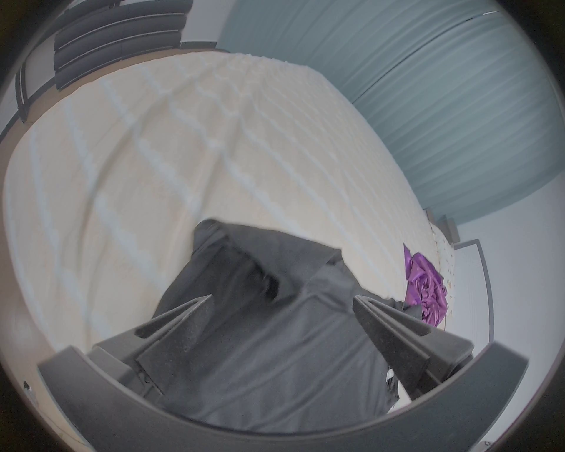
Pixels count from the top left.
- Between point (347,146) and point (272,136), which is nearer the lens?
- Should be point (272,136).
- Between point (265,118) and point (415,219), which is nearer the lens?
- Should be point (265,118).
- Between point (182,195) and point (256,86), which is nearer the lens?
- Should be point (182,195).
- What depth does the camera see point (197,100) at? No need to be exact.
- Close to 7 in.
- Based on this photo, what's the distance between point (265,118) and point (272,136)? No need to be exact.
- About 2 in, straight-line.
